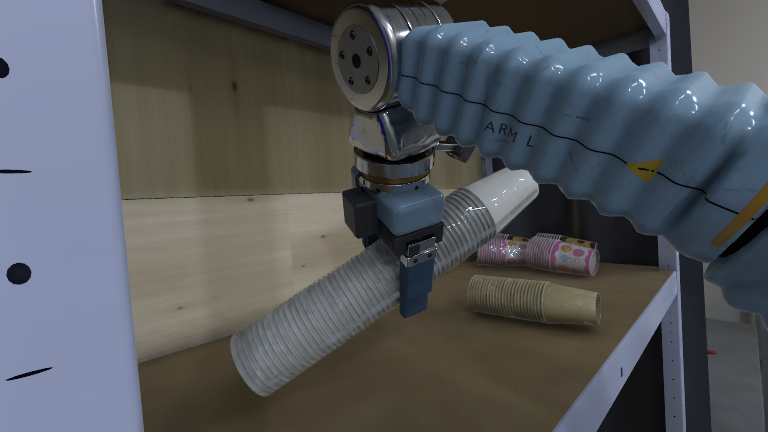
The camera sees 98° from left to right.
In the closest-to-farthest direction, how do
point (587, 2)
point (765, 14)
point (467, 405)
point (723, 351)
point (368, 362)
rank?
point (467, 405)
point (368, 362)
point (587, 2)
point (723, 351)
point (765, 14)

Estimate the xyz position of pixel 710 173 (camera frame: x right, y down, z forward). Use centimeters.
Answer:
(12.1, -1.6, 12.4)

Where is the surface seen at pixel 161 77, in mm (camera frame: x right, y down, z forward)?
(-375, -234, 566)

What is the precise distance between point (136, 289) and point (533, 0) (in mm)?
948

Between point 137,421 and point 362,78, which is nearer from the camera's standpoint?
point 137,421

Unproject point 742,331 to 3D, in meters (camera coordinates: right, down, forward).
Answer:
(2.009, 0.647, 1.880)

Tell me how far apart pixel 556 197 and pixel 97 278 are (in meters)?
1.28

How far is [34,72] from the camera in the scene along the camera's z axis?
0.09 metres

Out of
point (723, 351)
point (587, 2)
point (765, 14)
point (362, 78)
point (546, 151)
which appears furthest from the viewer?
point (765, 14)

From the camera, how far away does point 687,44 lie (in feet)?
2.92

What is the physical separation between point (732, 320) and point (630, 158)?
2931 mm

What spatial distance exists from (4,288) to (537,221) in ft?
4.38

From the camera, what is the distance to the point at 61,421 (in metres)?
0.09

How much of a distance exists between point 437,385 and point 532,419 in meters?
0.11

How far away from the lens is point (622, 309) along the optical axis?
61.4 cm

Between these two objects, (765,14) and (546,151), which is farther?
(765,14)

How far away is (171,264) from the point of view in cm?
56.9

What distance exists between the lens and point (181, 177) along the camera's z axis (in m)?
0.58

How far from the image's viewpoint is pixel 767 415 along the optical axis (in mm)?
979

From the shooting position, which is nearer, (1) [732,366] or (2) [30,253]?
(2) [30,253]

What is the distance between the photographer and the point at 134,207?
0.54m

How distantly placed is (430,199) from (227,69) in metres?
0.56

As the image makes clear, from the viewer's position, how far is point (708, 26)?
6.808 ft
